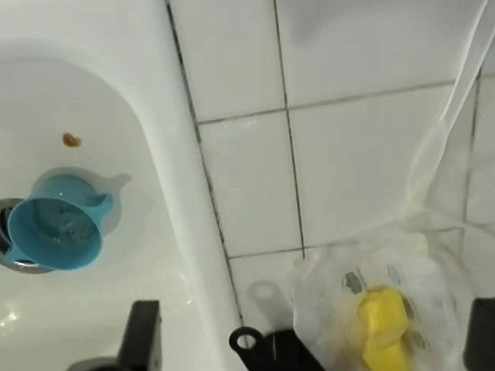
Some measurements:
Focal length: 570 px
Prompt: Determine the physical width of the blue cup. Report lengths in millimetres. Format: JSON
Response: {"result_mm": 92}

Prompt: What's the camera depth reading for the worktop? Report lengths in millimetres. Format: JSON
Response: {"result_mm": 365}

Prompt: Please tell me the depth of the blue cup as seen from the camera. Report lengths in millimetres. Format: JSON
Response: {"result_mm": 606}

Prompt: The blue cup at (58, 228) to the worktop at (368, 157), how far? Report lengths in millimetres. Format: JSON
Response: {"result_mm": 356}

